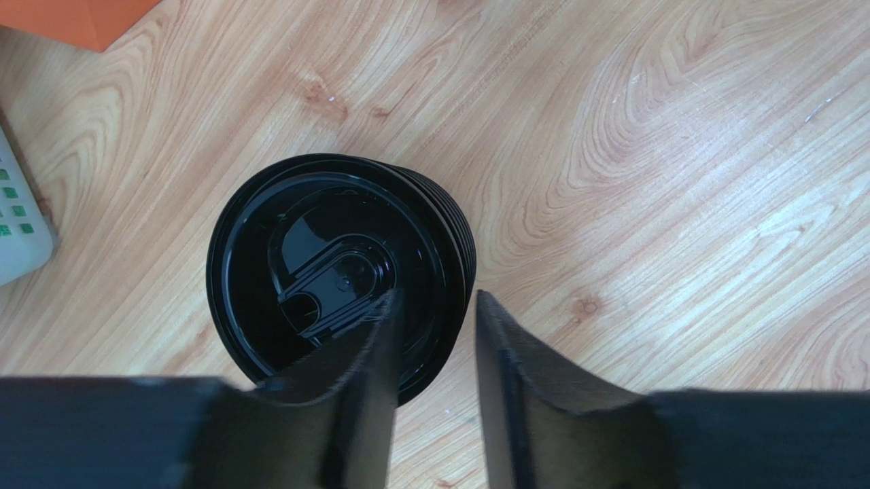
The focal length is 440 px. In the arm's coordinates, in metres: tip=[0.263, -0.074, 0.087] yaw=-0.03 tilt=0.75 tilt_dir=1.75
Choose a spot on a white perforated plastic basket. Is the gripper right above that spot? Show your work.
White perforated plastic basket: at (25, 231)
Spot straight below the gripper: (439, 304)
Error right in the picture ≈ -0.242 m
Error up in the picture ≈ 0.012 m
Picture right, in the arm's axes = (cos(yaw), sin(yaw)) = (cos(-0.03), sin(-0.03)) = (1.000, -0.030)
Picture up, in the arm's axes = (-sin(yaw), cos(yaw)) = (0.030, 1.000)
Move = error right · picture right + error up · picture up = -0.242 · (1.000, -0.030) + 0.012 · (0.030, 1.000) = (-0.242, 0.019) m
Goal = tip + move = (0.263, -0.074) + (-0.242, 0.019) = (0.021, -0.055) m
Length of the move = √((-0.242)² + 0.019²) = 0.243 m
Lined up (within 0.02 m)? 0.243 ≥ 0.02, so no
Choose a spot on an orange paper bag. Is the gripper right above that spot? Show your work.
Orange paper bag: at (85, 22)
Spot straight below the gripper: (439, 304)
Error right in the picture ≈ -0.189 m
Error up in the picture ≈ 0.117 m
Picture right, in the arm's axes = (cos(yaw), sin(yaw)) = (cos(-0.03), sin(-0.03)) = (1.000, -0.030)
Picture up, in the arm's axes = (-sin(yaw), cos(yaw)) = (0.030, 1.000)
Move = error right · picture right + error up · picture up = -0.189 · (1.000, -0.030) + 0.117 · (0.030, 1.000) = (-0.185, 0.123) m
Goal = tip + move = (0.263, -0.074) + (-0.185, 0.123) = (0.078, 0.049) m
Length of the move = √((-0.185)² + 0.123²) = 0.222 m
Lined up (within 0.02 m)? 0.222 ≥ 0.02, so no
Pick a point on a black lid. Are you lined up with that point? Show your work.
Black lid: at (336, 231)
Spot straight below the gripper: (439, 304)
Error right in the picture ≈ -0.039 m
Error up in the picture ≈ 0.023 m
Picture right, in the arm's axes = (cos(yaw), sin(yaw)) = (cos(-0.03), sin(-0.03)) = (1.000, -0.030)
Picture up, in the arm's axes = (-sin(yaw), cos(yaw)) = (0.030, 1.000)
Move = error right · picture right + error up · picture up = -0.039 · (1.000, -0.030) + 0.023 · (0.030, 1.000) = (-0.038, 0.024) m
Goal = tip + move = (0.263, -0.074) + (-0.038, 0.024) = (0.225, -0.050) m
Length of the move = √((-0.038)² + 0.024²) = 0.045 m
Lined up (within 0.02 m)? 0.045 ≥ 0.02, so no
